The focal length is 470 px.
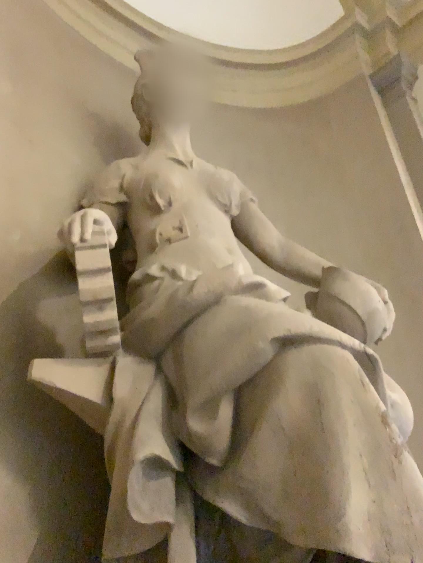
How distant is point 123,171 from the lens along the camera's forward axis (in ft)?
8.30

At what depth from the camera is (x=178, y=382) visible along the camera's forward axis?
1.67 metres

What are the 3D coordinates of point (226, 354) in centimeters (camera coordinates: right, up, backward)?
(5, -23, -148)

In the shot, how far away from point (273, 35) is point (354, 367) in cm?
394

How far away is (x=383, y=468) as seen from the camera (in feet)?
3.97

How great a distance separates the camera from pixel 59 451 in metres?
2.03

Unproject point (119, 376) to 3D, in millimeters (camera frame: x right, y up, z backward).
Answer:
(-340, -351, -1731)

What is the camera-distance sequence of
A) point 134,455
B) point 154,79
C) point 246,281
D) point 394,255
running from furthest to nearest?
point 394,255 > point 154,79 > point 246,281 > point 134,455

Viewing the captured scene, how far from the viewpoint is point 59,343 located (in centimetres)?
228

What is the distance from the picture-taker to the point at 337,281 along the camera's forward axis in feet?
6.93

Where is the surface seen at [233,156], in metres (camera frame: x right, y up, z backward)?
(0.17, 0.99, -3.81)

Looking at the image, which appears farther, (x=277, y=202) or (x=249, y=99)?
(x=249, y=99)

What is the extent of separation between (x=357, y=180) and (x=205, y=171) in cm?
156

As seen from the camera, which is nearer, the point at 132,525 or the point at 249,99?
the point at 132,525

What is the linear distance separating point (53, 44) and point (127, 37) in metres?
0.90

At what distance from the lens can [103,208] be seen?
249 centimetres

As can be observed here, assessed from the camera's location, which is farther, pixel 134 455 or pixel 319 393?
pixel 134 455

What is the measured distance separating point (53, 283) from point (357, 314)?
4.72 ft

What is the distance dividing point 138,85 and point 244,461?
2198mm

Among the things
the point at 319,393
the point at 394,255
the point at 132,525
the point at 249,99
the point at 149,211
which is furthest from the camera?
the point at 249,99

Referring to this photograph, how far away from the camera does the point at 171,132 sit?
2682mm

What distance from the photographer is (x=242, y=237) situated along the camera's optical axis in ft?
8.82

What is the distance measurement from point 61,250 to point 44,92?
99 centimetres
